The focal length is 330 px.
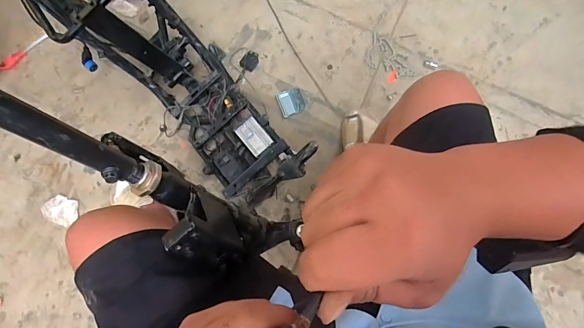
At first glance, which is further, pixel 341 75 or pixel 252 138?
pixel 341 75

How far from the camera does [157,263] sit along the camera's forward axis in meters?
0.415

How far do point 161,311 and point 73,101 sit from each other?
38.57 inches

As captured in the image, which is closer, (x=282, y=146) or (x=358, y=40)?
(x=282, y=146)

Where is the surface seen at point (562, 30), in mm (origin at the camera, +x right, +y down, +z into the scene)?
(901, -444, 1109)

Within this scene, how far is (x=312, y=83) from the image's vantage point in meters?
1.075

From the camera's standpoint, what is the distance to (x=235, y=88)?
108.4 centimetres

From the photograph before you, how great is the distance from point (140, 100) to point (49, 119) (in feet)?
2.790

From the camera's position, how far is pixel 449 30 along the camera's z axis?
113.9cm

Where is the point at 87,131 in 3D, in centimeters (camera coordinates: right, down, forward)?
(-64.7, -10.3, 105.3)

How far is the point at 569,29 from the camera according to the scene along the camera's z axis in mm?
1105

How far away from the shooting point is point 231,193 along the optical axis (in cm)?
94.0

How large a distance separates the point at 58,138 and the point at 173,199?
5.89 inches

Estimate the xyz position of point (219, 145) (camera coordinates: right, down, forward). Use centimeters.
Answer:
(-21.4, -5.4, 98.0)

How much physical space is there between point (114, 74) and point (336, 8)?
80.1cm

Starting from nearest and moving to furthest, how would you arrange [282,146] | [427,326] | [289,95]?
[427,326] → [282,146] → [289,95]

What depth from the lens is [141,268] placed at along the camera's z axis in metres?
0.410

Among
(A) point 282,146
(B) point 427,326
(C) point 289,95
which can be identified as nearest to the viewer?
(B) point 427,326

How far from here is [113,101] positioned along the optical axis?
3.633 feet

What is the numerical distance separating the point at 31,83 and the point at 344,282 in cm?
138.7

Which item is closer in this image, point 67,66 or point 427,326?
point 427,326

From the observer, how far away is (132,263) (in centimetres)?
41.2

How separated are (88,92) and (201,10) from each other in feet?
1.592
